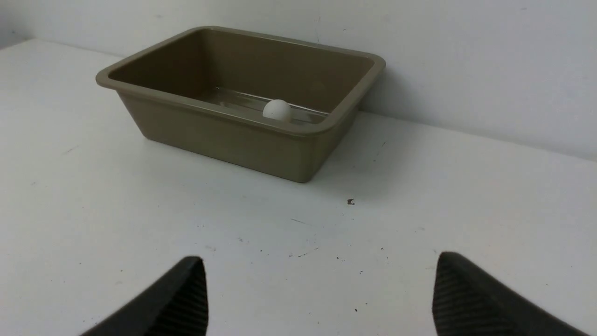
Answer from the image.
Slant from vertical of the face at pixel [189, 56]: 9°
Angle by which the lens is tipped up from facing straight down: 54°
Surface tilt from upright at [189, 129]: 16°
